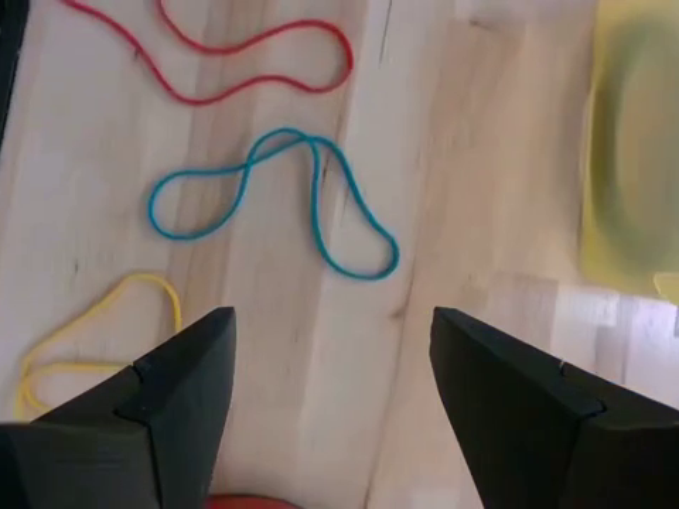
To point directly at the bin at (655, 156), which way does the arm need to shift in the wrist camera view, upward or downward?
up
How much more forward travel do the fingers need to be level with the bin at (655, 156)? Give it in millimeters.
122 millimeters
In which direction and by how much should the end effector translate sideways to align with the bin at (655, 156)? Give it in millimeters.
right 157 millimeters
